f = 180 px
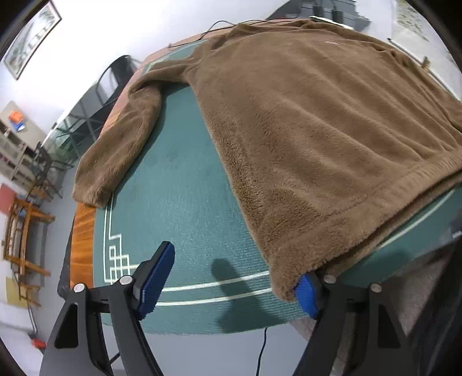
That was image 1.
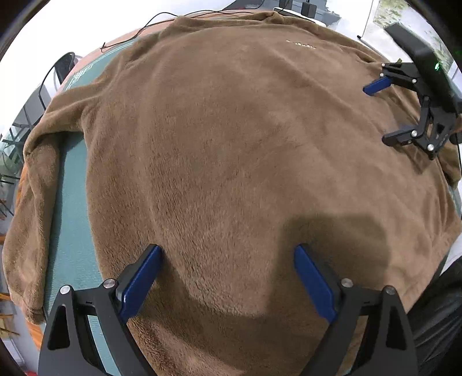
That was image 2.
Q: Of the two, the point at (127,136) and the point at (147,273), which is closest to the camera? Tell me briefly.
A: The point at (147,273).
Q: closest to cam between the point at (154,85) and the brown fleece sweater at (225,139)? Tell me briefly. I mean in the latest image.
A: The brown fleece sweater at (225,139) is closest.
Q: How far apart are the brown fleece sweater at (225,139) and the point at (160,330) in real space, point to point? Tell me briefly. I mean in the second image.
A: About 14.6 centimeters, straight-line.
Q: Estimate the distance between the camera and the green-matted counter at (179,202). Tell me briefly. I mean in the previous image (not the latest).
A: It's about 18.6 centimeters away.
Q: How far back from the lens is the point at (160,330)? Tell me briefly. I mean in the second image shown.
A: It's 9.0 centimeters away.
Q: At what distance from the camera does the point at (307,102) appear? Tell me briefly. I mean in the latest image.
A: Looks like 13.5 centimeters.
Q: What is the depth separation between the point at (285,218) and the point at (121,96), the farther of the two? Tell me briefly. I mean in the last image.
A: by 4.1 centimeters
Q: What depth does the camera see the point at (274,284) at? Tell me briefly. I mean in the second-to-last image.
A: Approximately 9.6 centimeters.
